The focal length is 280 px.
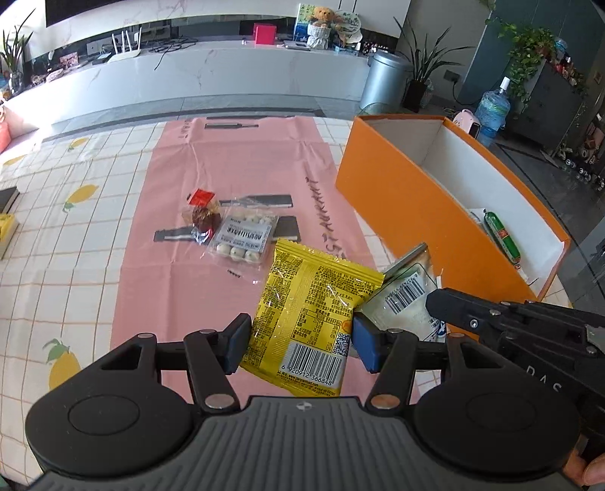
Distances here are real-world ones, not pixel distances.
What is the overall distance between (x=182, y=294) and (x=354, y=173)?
0.828 ft

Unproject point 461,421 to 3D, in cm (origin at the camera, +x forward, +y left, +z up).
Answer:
(4.7, -3.5, -3.7)

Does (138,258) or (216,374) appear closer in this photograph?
(216,374)

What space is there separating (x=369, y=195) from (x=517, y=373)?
30.5 centimetres

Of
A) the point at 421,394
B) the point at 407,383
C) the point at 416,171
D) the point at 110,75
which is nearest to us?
the point at 407,383

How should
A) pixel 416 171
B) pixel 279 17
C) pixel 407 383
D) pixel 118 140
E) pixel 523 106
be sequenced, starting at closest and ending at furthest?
pixel 407 383
pixel 416 171
pixel 118 140
pixel 279 17
pixel 523 106

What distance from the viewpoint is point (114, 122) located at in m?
1.152

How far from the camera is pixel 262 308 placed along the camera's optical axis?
0.498 feet

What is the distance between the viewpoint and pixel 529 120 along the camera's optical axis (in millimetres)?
1827

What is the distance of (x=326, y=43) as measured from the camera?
4.582 ft

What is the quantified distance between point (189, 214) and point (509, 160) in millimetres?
2348

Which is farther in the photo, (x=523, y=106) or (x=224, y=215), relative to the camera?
(x=523, y=106)

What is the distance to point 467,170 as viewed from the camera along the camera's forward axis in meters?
0.403

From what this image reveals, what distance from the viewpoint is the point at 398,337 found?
9.7 centimetres

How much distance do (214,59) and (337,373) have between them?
165.9cm

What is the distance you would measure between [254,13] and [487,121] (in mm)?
1963

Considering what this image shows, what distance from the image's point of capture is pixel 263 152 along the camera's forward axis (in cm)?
42.2

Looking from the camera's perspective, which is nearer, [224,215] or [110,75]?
[224,215]

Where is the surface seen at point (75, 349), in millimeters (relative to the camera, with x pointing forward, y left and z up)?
(201, 228, -97)

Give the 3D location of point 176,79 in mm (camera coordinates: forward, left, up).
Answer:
(1258, 722, 983)

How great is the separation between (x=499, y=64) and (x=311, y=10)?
1737mm

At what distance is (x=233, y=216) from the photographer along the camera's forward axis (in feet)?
1.037

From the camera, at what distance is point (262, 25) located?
1262 millimetres
